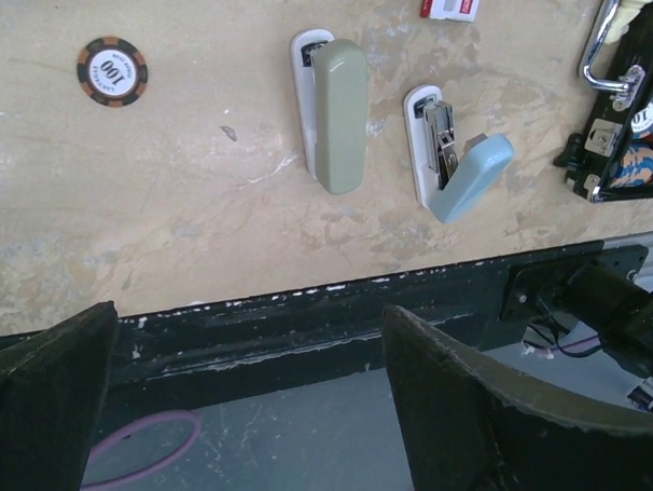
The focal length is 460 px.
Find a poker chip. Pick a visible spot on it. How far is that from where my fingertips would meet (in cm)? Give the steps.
Where the fingertips would meet: pixel (249, 312), depth ≈ 14.8 cm
Poker chip: pixel (113, 74), depth ≈ 27.3 cm
Ahead = object depth − fingertip depth = 27.3 − 14.8 = 12.5 cm
Right of the fingertips ≈ -8.7 cm
Down from the fingertips ≈ -11.9 cm
Distance = √(ahead² + right² + down²) = √(12.5² + (-8.7)² + (-11.9)²) = 19.3 cm
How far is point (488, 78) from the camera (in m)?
0.364
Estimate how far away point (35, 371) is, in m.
0.094
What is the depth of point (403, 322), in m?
0.125
